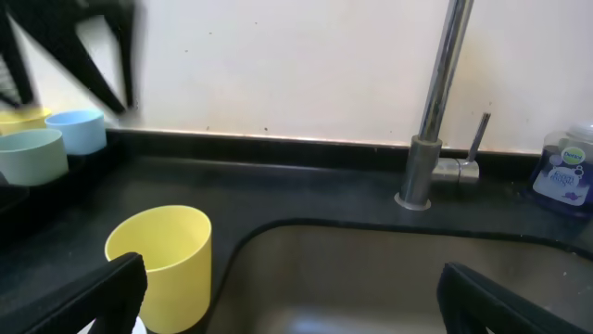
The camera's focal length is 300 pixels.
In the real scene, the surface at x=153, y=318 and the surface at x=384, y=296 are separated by 24 cm, point to point.
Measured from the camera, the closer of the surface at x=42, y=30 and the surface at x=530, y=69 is the surface at x=42, y=30.
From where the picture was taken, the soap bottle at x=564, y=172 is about 40 cm away.
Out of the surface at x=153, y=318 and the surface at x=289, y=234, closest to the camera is the surface at x=153, y=318.
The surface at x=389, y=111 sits 46 cm from the camera.
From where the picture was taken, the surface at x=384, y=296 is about 34 cm away.
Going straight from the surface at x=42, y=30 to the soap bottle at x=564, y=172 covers 54 cm.
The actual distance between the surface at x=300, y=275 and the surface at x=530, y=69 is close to 43 cm.
